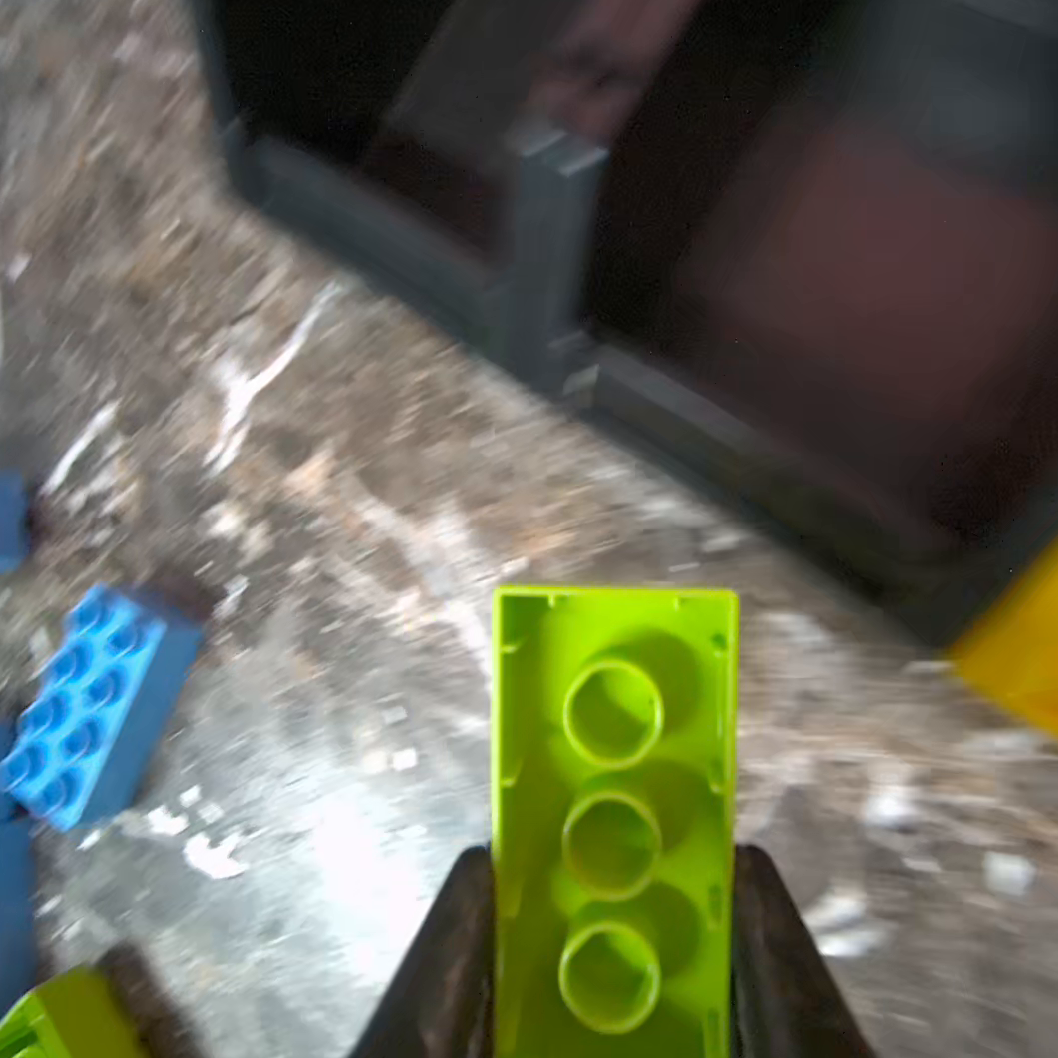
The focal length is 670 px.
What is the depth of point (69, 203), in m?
0.268
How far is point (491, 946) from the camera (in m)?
0.083
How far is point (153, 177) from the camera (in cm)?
26.0
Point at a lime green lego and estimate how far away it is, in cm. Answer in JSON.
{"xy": [68, 1033], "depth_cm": 19.6}
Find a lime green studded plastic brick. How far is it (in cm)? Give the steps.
Pixel: (614, 704)
Edges: (494, 832), (731, 835)
Apparent size = √((731 - 494)² + (835 - 832)²) = 237 px
Physical size ≈ 3.0 cm
Depth = focal length · physical size / apparent size = 670 · 3.0 / 237 = 8.5 cm
